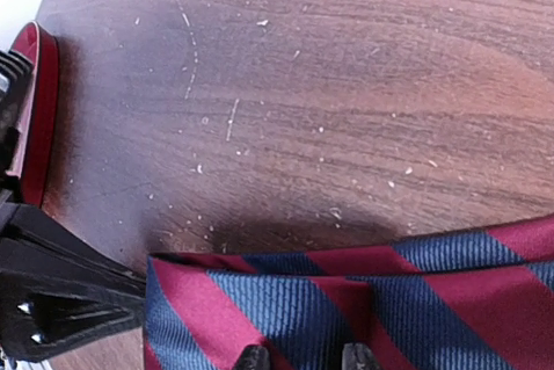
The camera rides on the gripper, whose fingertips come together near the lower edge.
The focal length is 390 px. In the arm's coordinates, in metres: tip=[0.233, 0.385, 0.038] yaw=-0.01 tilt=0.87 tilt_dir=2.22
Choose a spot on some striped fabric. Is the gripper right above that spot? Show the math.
Striped fabric: pixel (522, 326)
Where the gripper would land: (305, 362)
Error right in the image ≈ 0.052 m
Error up in the image ≈ 0.008 m
Image right, in the arm's axes = (cos(yaw), sin(yaw)) = (cos(-0.01), sin(-0.01)) = (1.000, -0.010)
Image up, in the arm's axes = (-sin(yaw), cos(yaw)) = (0.010, 1.000)
Move = error right · image right + error up · image up = 0.052 · (1.000, -0.010) + 0.008 · (0.010, 1.000) = (0.052, 0.007) m
New position = tip + move = (0.233, 0.385) + (0.052, 0.007) = (0.285, 0.392) m
Distance to move = √(0.052² + 0.007²) = 0.052 m
Lined up (within 0.02 m)? 0.052 ≥ 0.02, so no
